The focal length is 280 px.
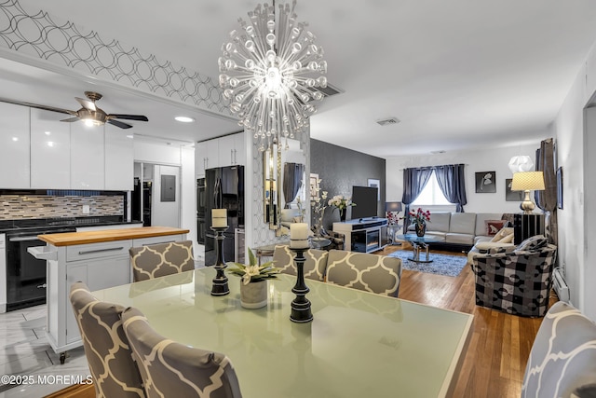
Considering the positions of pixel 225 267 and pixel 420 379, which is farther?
pixel 225 267

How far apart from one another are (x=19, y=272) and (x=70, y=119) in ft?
5.89

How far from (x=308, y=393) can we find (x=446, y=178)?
317 inches

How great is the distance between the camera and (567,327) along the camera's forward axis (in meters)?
0.71

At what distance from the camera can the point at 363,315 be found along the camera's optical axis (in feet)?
4.13

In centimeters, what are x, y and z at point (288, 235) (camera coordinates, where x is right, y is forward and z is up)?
(-13, 376, -48)

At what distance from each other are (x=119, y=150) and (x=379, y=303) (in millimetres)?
4078

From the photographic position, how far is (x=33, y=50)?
1855mm

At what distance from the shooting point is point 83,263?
2283 millimetres

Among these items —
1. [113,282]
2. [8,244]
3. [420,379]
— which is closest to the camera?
[420,379]

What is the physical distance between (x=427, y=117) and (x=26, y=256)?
18.2 ft

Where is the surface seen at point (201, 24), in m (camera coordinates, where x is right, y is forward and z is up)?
(-0.69, 2.03, 1.25)

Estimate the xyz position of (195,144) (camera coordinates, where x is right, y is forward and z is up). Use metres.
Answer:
(-1.74, 4.78, 0.93)

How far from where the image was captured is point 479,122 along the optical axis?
4.66 metres

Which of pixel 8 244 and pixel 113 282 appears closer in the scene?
pixel 113 282

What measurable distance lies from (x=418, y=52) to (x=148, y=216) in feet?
16.6

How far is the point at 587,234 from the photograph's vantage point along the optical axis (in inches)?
101

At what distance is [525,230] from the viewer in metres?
4.03

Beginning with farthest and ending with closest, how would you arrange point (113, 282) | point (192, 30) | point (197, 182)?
point (197, 182), point (113, 282), point (192, 30)

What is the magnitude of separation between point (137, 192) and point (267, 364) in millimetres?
5195

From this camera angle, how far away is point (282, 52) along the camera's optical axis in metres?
1.84

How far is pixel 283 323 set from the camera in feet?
3.84

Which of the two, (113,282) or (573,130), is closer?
(113,282)
